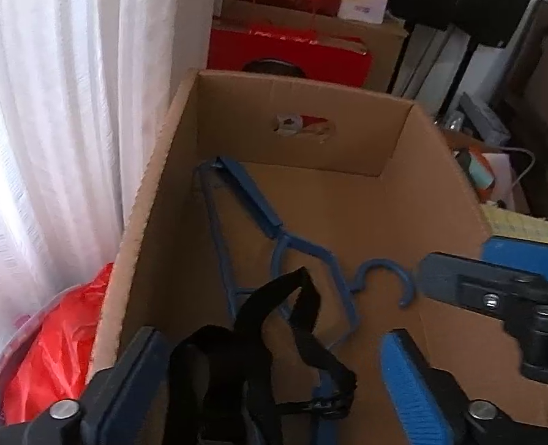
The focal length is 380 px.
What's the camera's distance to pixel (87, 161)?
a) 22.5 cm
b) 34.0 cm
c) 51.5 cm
b)
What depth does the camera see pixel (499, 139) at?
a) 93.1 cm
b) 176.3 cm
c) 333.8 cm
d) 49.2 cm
a)
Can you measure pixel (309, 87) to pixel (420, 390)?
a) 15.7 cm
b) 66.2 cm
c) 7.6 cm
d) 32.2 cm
d)
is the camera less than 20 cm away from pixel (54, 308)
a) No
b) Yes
a)
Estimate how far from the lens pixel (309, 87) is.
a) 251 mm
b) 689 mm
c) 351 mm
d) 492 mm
c)
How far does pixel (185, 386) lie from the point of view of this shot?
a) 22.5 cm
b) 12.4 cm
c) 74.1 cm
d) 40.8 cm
a)
